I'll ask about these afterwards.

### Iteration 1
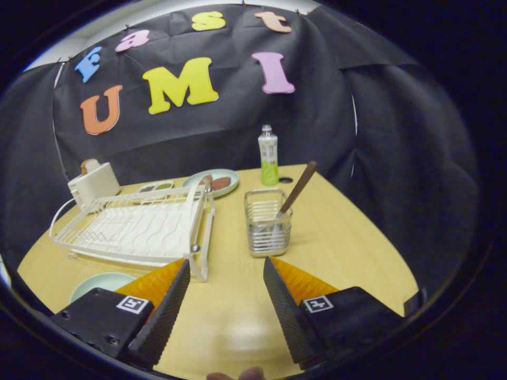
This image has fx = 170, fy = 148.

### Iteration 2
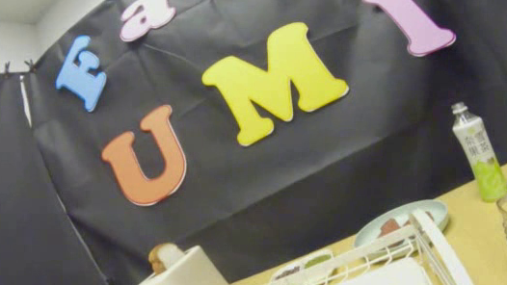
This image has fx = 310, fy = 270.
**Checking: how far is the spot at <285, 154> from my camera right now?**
about 868 millimeters

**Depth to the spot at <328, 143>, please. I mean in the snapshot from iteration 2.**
about 835 millimeters

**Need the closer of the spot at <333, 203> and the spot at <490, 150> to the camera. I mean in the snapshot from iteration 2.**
the spot at <490, 150>

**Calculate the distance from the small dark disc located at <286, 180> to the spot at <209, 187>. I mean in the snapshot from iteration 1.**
about 280 millimeters

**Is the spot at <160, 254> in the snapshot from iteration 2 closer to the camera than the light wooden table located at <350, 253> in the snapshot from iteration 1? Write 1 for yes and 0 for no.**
0

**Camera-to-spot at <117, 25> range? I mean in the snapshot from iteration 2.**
about 1047 millimeters

